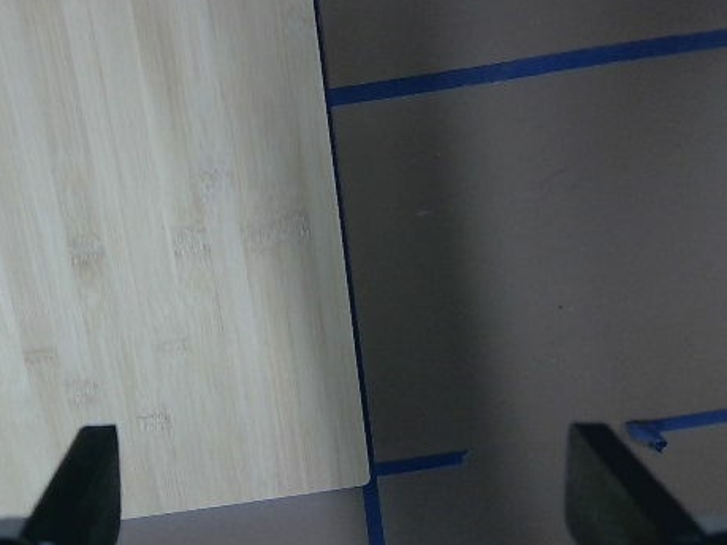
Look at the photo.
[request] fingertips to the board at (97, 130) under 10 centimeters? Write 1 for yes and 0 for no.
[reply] 0
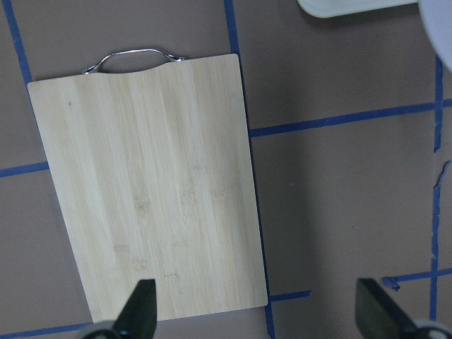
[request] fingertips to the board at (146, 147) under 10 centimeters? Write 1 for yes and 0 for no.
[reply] 0
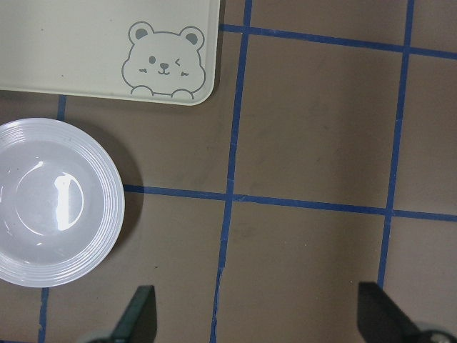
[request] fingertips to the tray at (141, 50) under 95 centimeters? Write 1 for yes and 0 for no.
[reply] 1
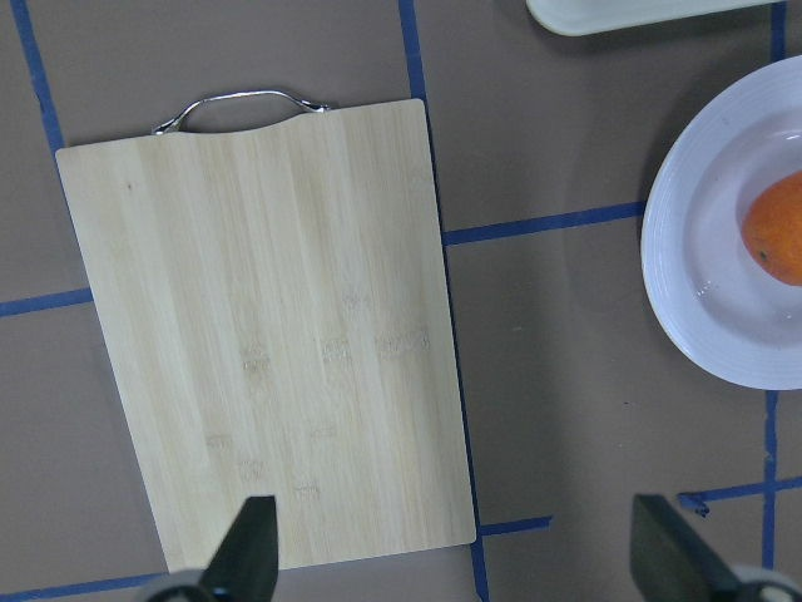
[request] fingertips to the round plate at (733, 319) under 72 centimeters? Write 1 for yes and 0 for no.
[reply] 1
